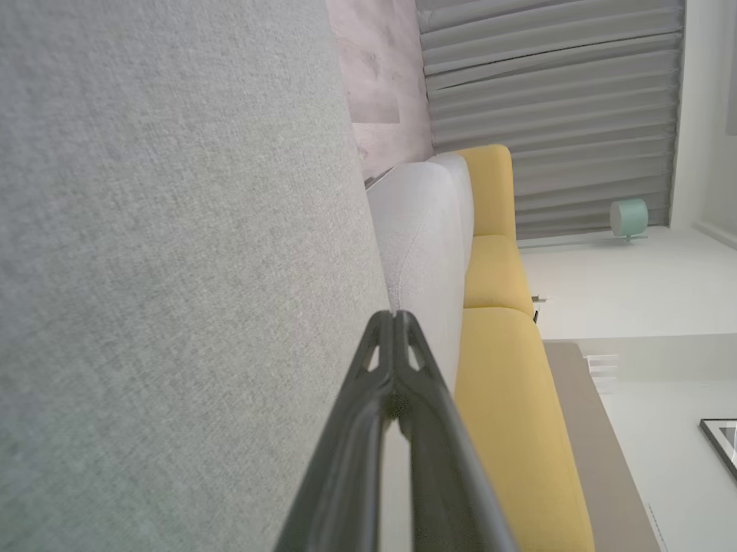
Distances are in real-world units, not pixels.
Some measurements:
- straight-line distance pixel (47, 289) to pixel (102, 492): 59 millimetres.
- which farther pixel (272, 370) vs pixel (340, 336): Pixel (340, 336).
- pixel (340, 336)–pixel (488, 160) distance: 2756 millimetres.
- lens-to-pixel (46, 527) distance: 92 millimetres.
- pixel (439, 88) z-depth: 3321 millimetres.
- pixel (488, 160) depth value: 2709 millimetres.
